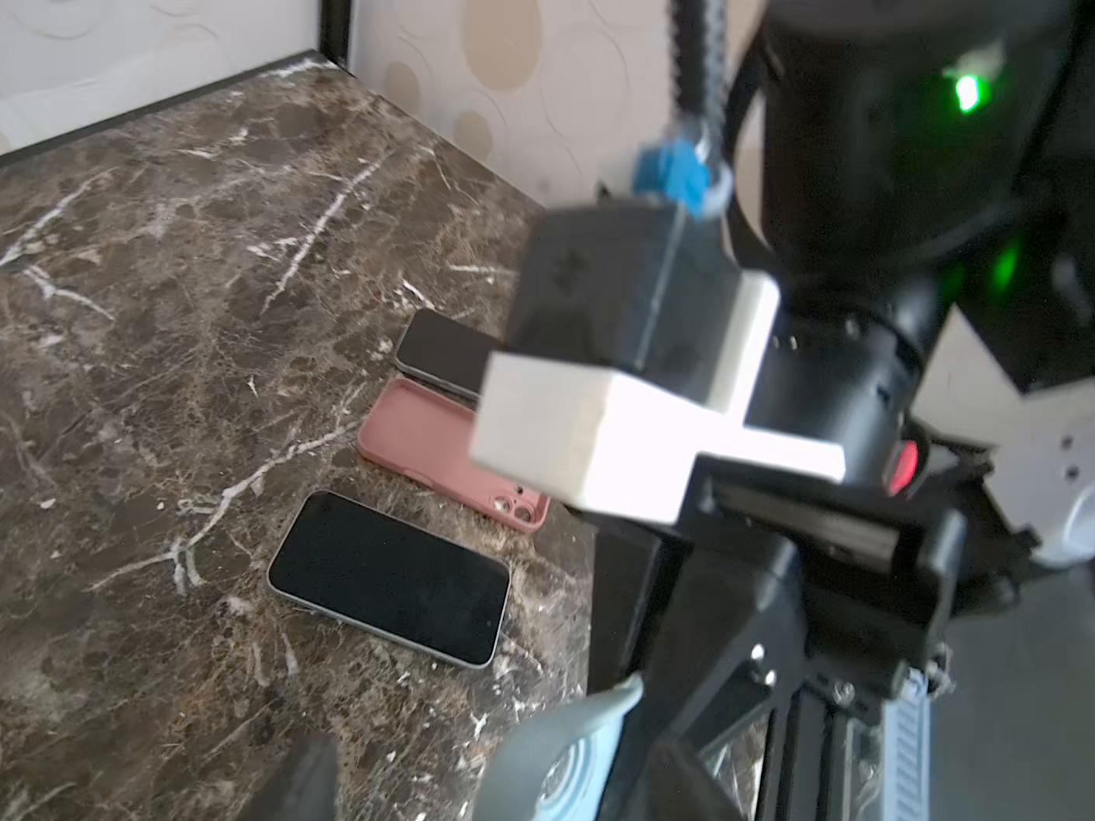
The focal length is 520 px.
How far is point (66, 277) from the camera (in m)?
0.37
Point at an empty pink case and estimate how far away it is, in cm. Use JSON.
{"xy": [454, 459], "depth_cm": 39.3}
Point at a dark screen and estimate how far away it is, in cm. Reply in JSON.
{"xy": [389, 577], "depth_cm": 33.5}
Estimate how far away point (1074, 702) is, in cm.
47.9
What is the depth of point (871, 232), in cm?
13.0
